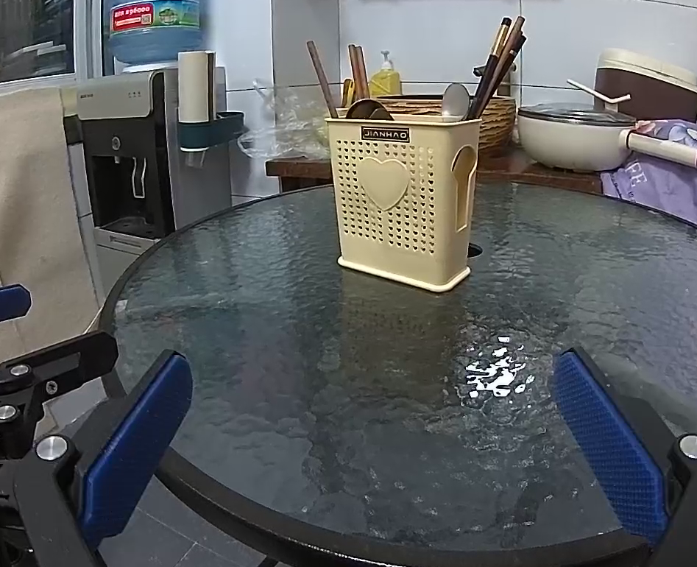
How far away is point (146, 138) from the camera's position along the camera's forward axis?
0.956 meters

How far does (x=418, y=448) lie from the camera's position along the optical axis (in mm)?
248

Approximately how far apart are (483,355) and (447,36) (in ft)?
3.985

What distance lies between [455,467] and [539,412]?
72mm

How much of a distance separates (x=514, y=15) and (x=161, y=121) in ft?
3.411

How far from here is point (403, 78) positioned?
1.326 m

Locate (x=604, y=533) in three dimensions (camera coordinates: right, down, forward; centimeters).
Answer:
(12.0, 12.7, 17.0)

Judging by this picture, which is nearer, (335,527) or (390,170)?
(335,527)

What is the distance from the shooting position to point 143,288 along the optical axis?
457 millimetres

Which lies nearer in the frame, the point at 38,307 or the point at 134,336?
the point at 134,336

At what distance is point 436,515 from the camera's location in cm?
20.3

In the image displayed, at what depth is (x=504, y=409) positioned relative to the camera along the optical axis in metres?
0.272

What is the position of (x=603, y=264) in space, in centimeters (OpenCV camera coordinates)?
(28.5, -1.4, 45.2)

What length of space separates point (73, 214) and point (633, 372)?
1.303 m

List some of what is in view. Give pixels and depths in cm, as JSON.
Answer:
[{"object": "white pot", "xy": [574, 132], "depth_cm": 80.6}]

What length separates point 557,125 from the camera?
2.693ft

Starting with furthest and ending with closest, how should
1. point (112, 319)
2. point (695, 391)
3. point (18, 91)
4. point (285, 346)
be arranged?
point (18, 91) > point (112, 319) > point (285, 346) > point (695, 391)

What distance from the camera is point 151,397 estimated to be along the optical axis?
97 mm
